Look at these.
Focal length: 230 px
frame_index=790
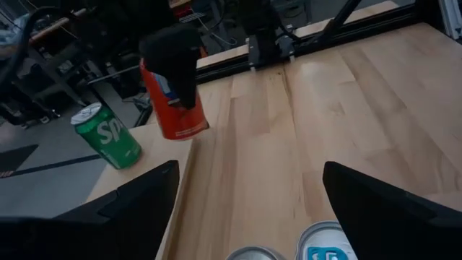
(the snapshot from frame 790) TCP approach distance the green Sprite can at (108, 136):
27.2 cm
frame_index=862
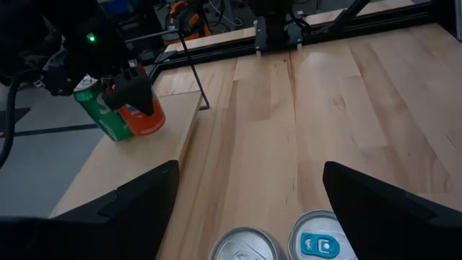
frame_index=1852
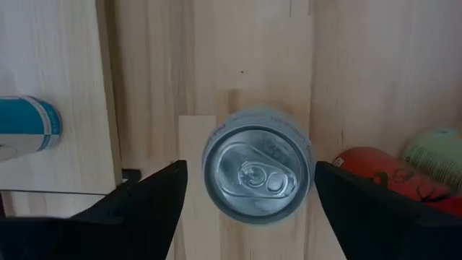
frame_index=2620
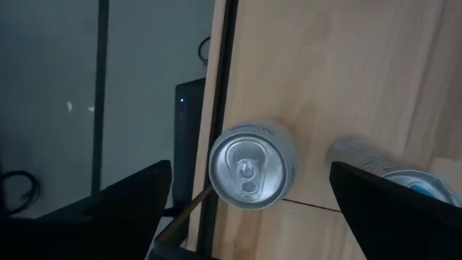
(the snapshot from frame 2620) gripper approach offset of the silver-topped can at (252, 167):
4.6 cm
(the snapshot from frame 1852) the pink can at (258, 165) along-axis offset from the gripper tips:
1.0 cm
